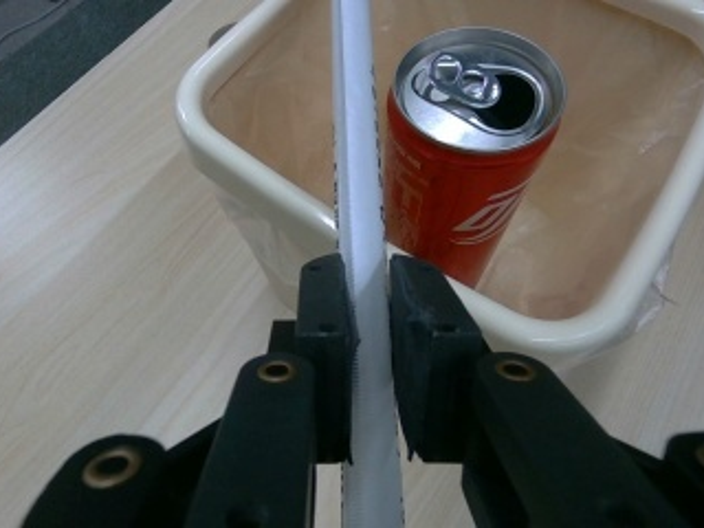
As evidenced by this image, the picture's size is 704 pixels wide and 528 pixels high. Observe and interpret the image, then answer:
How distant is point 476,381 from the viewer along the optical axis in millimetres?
71

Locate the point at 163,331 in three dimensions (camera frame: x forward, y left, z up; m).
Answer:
(0.280, 0.112, -0.040)

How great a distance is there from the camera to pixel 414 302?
8.7 centimetres

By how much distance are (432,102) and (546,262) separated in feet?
0.514

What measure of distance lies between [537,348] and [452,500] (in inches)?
5.98

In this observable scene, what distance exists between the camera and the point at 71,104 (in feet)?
1.171

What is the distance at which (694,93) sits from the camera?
7.04 inches

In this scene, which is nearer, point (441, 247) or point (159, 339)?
point (441, 247)

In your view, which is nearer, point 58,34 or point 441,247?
point 441,247

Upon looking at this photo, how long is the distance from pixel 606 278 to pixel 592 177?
132mm

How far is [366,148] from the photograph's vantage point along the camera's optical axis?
0.416ft

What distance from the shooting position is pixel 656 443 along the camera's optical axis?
25.4 cm

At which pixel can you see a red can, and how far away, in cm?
[467,166], 15.0 cm

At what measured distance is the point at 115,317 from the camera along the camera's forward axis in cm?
28.3

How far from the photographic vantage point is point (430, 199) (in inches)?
6.60

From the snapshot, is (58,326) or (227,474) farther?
(58,326)

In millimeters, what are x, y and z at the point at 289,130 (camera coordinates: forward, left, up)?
(224, 30, 63)

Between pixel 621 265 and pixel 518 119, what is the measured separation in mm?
53

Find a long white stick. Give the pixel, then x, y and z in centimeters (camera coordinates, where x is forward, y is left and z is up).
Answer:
(355,166), at (12.4, -0.1, 2.5)
